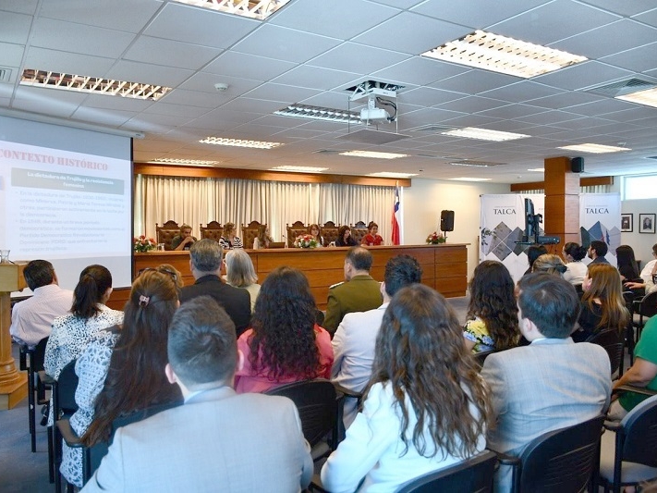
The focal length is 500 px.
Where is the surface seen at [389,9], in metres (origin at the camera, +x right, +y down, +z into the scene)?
(0.38, -1.47, 3.13)

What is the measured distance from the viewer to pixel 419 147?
8480 mm

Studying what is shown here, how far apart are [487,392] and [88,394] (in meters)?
1.58

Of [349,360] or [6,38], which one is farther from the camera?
[6,38]

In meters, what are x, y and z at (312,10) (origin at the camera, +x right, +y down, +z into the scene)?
(-0.10, -1.47, 3.14)

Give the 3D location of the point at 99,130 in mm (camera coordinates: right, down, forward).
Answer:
(-3076, -1550, 6729)

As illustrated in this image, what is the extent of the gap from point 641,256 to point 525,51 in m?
11.3

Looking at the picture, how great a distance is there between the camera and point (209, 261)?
3.55 meters

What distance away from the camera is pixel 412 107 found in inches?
223

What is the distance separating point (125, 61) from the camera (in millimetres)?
4090

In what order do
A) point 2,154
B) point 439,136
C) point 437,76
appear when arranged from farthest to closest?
1. point 439,136
2. point 2,154
3. point 437,76

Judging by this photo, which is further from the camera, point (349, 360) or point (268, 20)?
point (268, 20)

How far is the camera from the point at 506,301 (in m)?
2.78

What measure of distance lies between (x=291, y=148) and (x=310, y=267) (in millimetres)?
2066

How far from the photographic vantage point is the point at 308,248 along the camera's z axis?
28.8ft

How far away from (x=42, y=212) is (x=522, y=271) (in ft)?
27.5

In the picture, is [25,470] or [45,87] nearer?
[25,470]

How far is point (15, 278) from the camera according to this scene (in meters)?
4.07

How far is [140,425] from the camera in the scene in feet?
3.89

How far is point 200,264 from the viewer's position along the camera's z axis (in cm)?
355

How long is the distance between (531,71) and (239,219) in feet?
27.7

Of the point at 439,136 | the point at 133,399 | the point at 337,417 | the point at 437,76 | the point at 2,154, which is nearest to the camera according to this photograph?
the point at 133,399

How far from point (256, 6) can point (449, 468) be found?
2.90m
